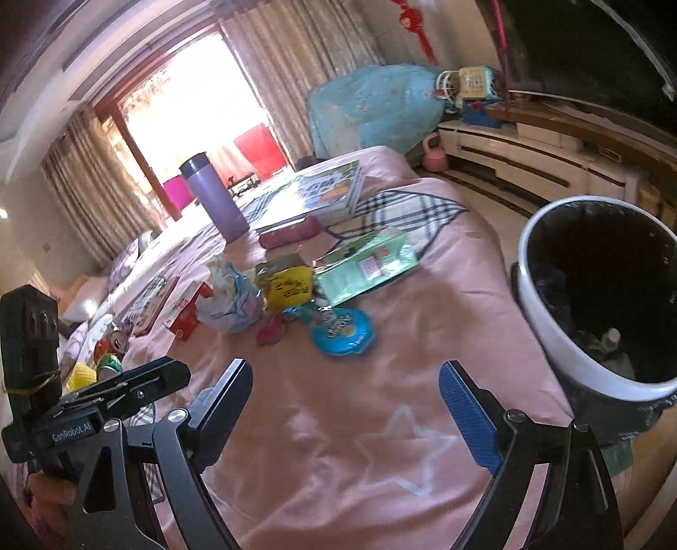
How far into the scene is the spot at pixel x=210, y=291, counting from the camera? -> It's roughly 34.0 cm from the lens.
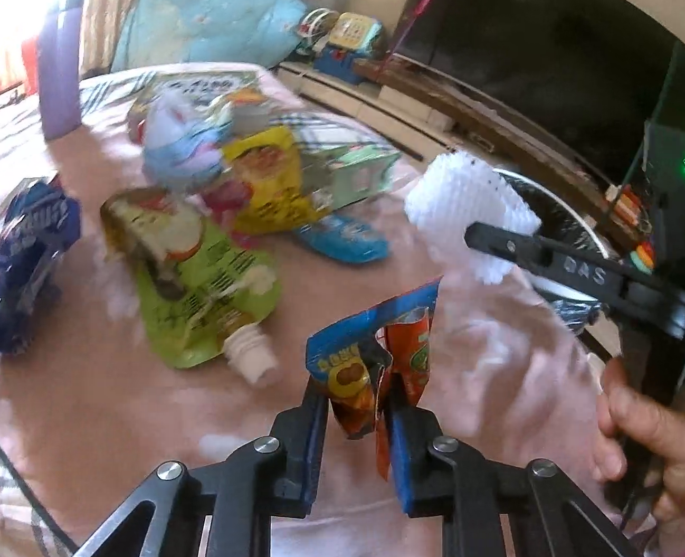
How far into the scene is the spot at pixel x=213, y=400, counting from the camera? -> It's roughly 14.4 cm from the lens.
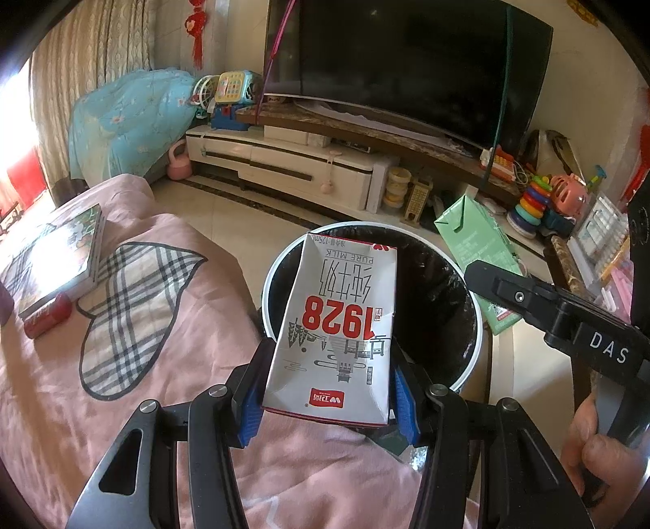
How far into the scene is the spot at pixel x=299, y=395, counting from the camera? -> It's roughly 8.0 cm from the lens.
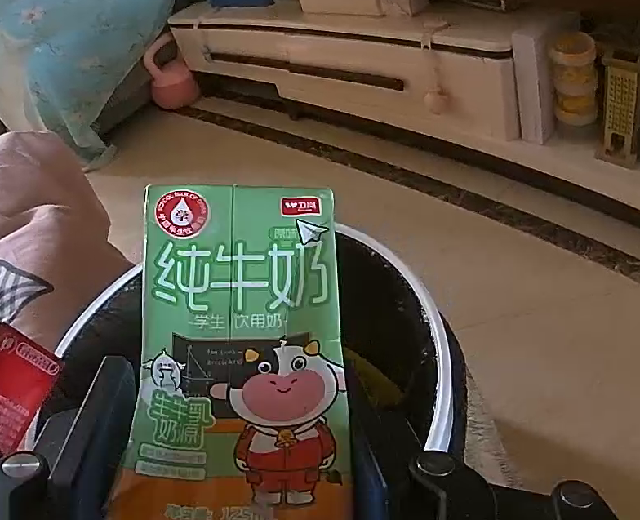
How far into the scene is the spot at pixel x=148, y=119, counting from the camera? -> It's roughly 166.7 cm from the lens.
